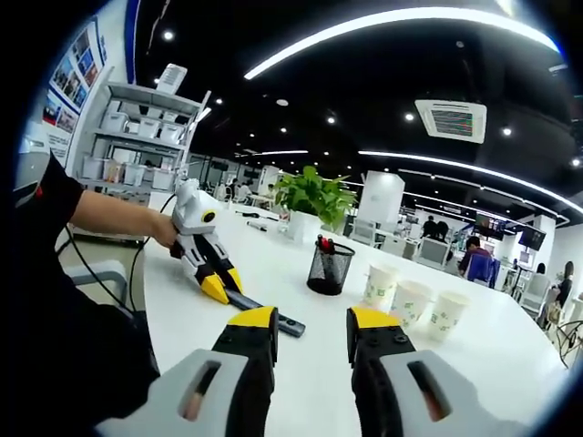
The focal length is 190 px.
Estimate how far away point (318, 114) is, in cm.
340.8
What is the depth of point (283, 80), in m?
2.471
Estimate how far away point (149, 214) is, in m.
0.257
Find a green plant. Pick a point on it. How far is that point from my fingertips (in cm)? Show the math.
Where the fingertips would meet: at (321, 300), depth ≈ 12.8 cm
Green plant: at (311, 195), depth ≈ 78.5 cm
Ahead = object depth - fingertip depth = 78.5 - 12.8 = 65.7 cm
Right of the fingertips ≈ 1.0 cm
Down from the fingertips ≈ -16.7 cm
Distance = √(ahead² + right² + down²) = √(65.7² + 1.0² + (-16.7)²) = 67.8 cm
